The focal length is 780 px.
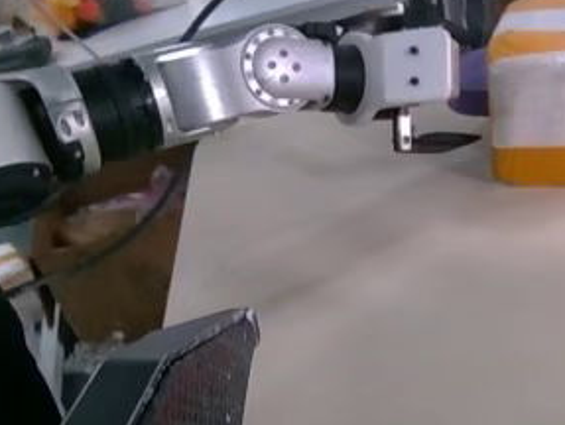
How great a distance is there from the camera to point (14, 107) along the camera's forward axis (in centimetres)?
46.3

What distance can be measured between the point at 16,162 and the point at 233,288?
183 millimetres

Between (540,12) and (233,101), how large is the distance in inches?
9.81

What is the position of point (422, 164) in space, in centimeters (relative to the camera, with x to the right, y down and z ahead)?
(12.0, -4.1, 66.4)

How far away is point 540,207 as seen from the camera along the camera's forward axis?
55.4cm

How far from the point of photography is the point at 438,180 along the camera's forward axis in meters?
0.633

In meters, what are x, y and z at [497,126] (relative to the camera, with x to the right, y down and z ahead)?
(0.157, -0.063, 0.561)

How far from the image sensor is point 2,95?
0.461 m

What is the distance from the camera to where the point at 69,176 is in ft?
1.602

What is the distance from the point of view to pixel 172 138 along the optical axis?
1.673ft

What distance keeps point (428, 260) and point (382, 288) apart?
0.133 ft

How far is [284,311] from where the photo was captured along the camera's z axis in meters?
0.529

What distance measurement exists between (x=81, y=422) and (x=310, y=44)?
467mm

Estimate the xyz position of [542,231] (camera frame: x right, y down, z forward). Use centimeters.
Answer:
(18.2, 1.2, 52.7)

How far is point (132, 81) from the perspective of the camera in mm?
494

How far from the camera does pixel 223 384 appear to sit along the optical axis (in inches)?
3.44
